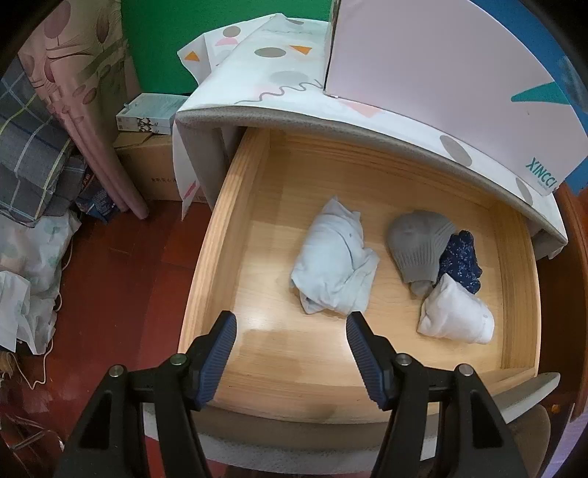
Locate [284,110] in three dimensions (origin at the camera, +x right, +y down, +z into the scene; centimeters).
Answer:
(-0.4, -8.9, 12.1)

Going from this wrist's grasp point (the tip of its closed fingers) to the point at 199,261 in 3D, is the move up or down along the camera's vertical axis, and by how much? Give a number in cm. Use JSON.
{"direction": "up", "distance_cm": 2.9}

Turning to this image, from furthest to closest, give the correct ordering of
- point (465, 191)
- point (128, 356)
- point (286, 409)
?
point (128, 356), point (465, 191), point (286, 409)

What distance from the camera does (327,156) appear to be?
28.9 cm

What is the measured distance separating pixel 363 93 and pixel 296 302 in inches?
7.64

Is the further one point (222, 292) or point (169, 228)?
point (169, 228)

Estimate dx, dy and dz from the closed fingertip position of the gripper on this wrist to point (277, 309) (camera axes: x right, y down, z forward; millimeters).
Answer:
(-13, 21, 87)

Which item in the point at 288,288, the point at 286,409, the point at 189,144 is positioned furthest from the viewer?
the point at 288,288

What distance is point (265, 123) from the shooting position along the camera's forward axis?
12.9 cm

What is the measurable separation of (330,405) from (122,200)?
700 millimetres

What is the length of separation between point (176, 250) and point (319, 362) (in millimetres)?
514

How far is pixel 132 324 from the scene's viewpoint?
48.6 centimetres

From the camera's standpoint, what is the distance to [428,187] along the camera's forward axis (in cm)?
29.2

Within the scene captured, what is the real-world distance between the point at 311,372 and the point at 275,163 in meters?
0.251

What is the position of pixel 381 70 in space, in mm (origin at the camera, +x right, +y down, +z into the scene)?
(60, -121, 104)

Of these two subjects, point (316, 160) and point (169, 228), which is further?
point (169, 228)

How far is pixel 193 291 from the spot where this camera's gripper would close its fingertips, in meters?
0.070

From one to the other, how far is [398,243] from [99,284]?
2.544 ft

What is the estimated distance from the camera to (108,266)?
0.533 m

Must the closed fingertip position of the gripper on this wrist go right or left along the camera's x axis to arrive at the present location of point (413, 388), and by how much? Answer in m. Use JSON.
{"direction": "right", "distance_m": 0.040}

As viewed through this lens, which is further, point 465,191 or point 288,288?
point 465,191

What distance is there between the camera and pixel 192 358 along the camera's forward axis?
7.3 centimetres

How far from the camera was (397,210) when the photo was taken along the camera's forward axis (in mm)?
271

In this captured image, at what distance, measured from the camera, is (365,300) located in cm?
19.9

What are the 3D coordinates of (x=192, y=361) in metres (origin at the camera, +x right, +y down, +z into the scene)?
(-0.036, 0.040, 0.071)

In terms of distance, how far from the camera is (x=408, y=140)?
0.401 ft
